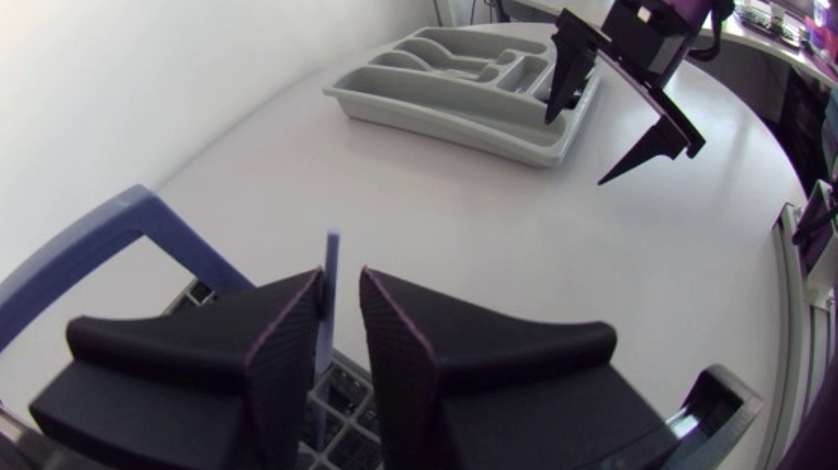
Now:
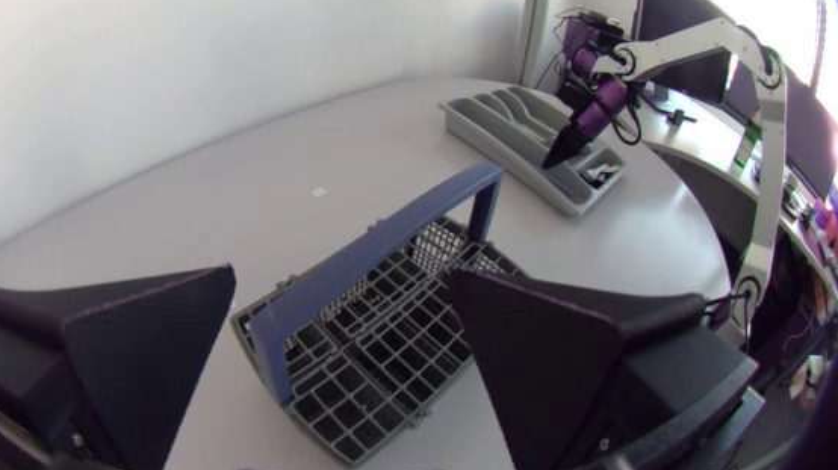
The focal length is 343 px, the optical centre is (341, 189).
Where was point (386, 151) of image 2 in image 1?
[274, 178]
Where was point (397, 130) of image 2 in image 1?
[289, 144]
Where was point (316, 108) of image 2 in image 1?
[206, 154]
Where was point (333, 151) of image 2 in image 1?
[215, 203]
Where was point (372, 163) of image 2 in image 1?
[257, 201]
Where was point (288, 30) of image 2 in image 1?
[136, 85]
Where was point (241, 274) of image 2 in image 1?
hidden
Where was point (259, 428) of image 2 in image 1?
out of view
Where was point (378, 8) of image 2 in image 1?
[236, 15]
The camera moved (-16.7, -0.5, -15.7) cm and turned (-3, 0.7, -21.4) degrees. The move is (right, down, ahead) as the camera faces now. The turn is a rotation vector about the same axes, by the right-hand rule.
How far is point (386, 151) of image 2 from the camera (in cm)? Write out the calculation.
In image 1: (274, 178)
Lens distortion: small
Corrected for the turn = (274, 178) rotated by (3, -0.7, 21.4) degrees = (281, 136)
Shift in x = 281 - 386 = -105 px
Pixels from centre = 281 - 341 = -60 px
Depth = (focal length * move right - pixels from centre * move ahead) / shift = (343 * (-16.7) - (-60) * (-15.7)) / (-105) = (-5728.1 - 942) / (-105) = -6670.1 / (-105) = 63.5 cm
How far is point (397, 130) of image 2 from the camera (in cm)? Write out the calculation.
In image 1: (289, 144)
Lens distortion: small
Corrected for the turn = (289, 144) rotated by (3, -0.7, 21.4) degrees = (308, 109)
Shift in x = 308 - 397 = -89 px
Pixels from centre = 308 - 341 = -33 px
Depth = (focal length * move right - pixels from centre * move ahead) / shift = (343 * (-16.7) - (-33) * (-15.7)) / (-89) = (-5728.1 - 518.1) / (-89) = -6246.2 / (-89) = 70.2 cm
